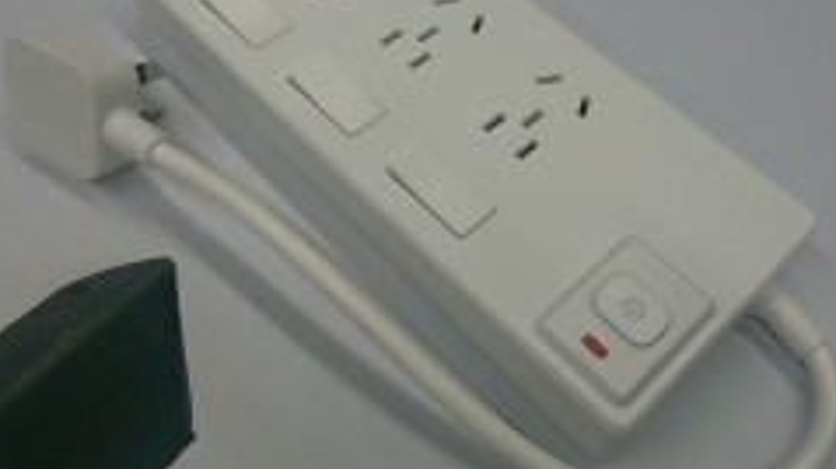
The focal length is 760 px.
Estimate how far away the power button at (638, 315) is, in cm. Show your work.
True size: about 1.8 cm
Edges: (606, 282), (660, 337)
Apparent size = sqrt((660 - 606)^2 + (337 - 282)^2) = 77 px
Depth = focal length * true size / apparent size = 760 * 1.8 / 77 = 17.8 cm
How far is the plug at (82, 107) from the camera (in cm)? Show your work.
True size: about 3.8 cm
Edges: (82, 40), (82, 176)
Apparent size = 176 - 40 = 136 px
Depth = focal length * true size / apparent size = 760 * 3.8 / 136 = 21.2 cm
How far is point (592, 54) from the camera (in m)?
0.229
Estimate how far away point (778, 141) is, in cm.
24.8
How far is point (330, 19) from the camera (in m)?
0.233
